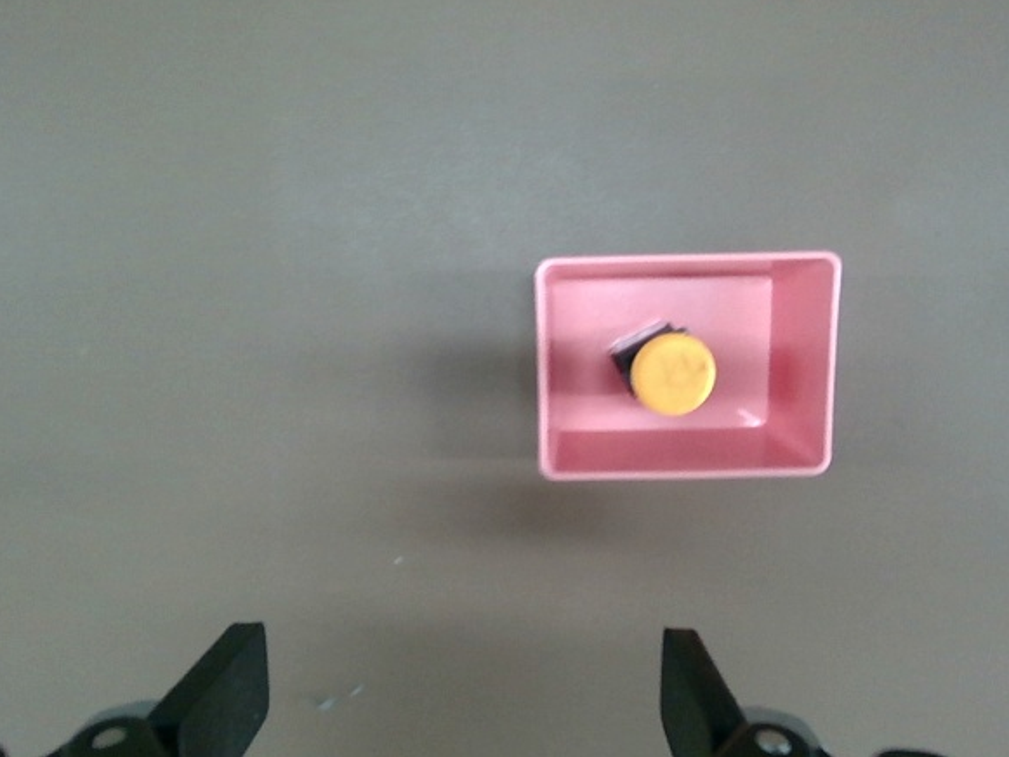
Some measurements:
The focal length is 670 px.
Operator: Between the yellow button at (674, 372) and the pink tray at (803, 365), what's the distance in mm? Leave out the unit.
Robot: 86
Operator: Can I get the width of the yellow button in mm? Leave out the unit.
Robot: 40
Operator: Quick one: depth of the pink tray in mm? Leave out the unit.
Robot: 353
